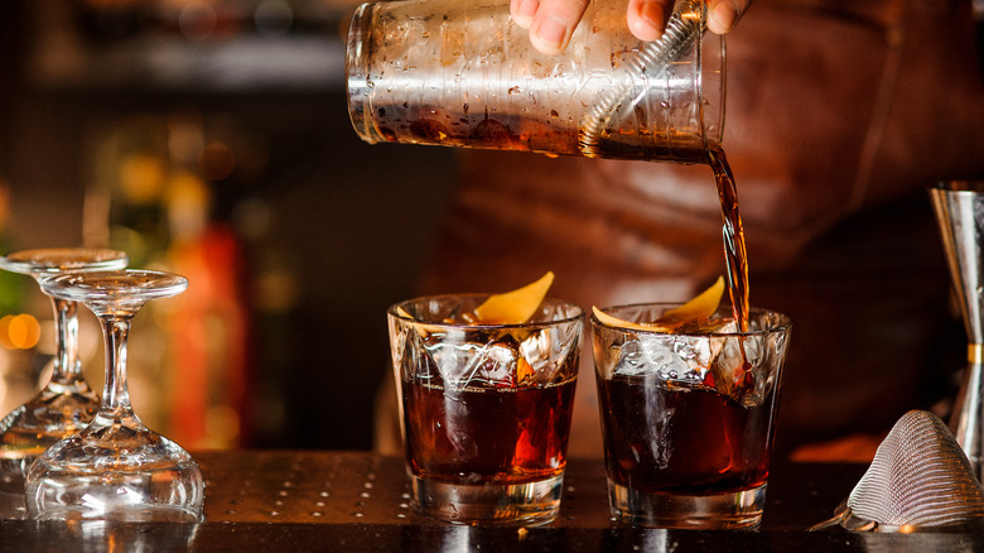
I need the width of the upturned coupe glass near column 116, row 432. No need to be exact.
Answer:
Something like 6 centimetres.
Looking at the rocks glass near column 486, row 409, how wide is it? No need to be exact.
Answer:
About 7 centimetres across.
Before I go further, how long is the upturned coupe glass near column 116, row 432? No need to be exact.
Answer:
About 10 centimetres, I think.
